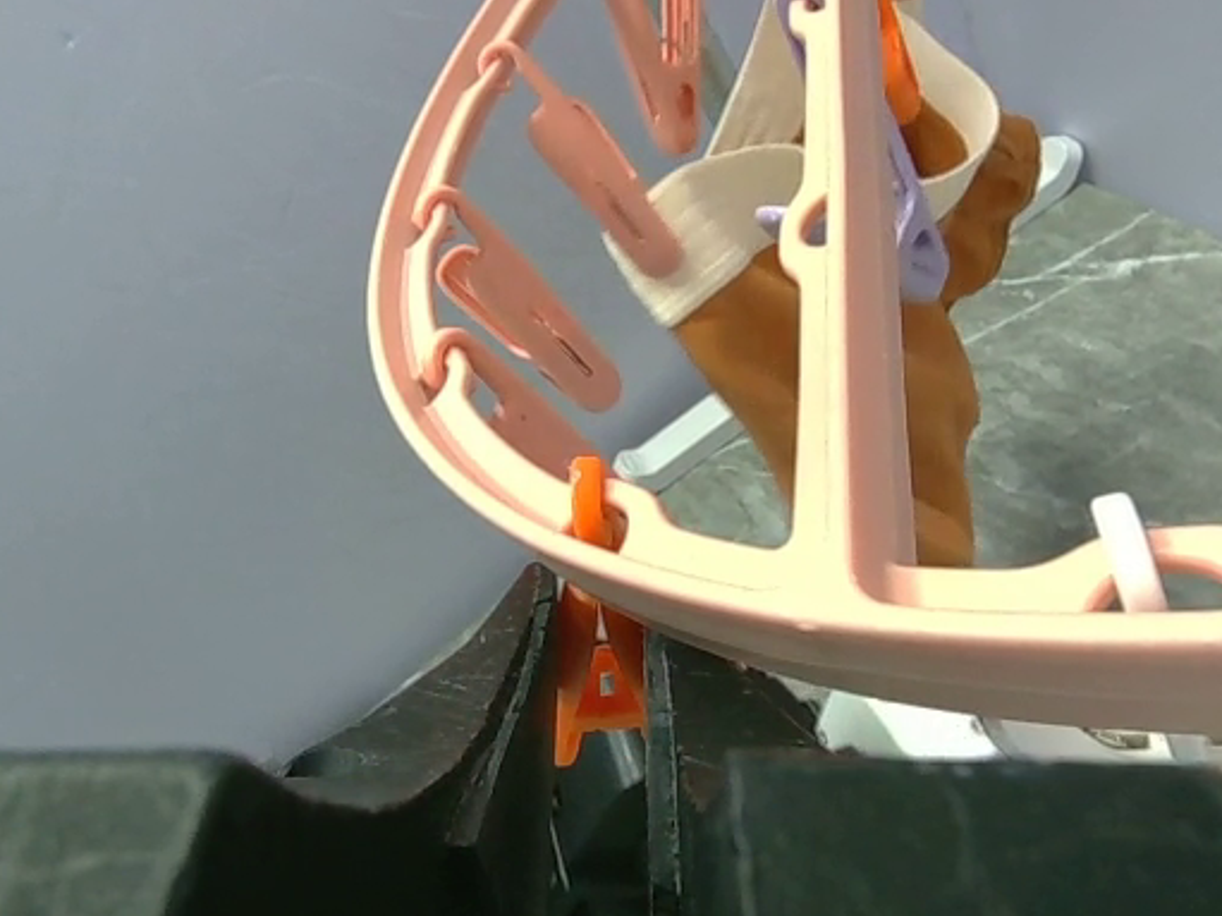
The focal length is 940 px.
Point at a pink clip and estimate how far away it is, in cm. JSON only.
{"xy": [575, 142], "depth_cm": 25.6}
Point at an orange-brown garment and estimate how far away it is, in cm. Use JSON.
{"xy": [740, 336], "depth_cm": 28.3}
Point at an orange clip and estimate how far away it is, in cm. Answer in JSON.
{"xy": [601, 670], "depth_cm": 14.4}
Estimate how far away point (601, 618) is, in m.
0.134
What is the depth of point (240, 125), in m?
0.462
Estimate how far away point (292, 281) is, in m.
0.513
